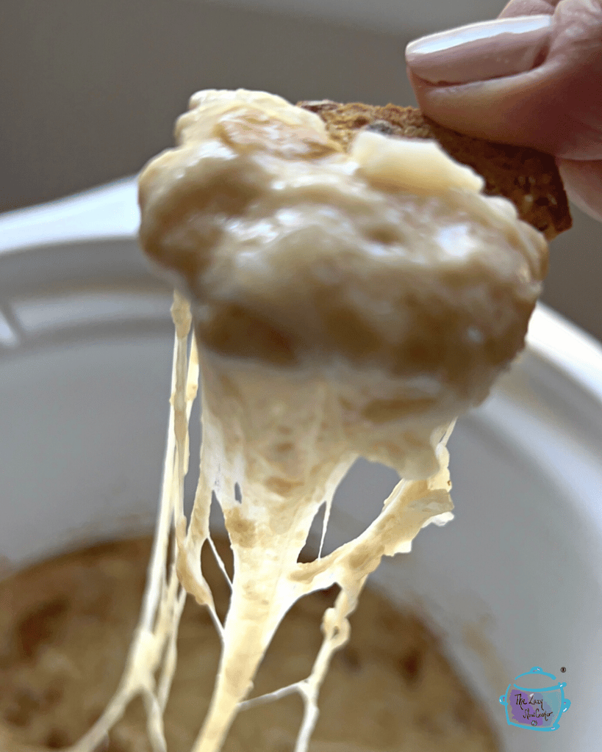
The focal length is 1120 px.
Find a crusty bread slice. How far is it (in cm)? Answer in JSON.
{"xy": [478, 153], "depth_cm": 13.4}
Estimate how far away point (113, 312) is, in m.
0.19
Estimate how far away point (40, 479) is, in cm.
19.6
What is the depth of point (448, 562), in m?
0.20
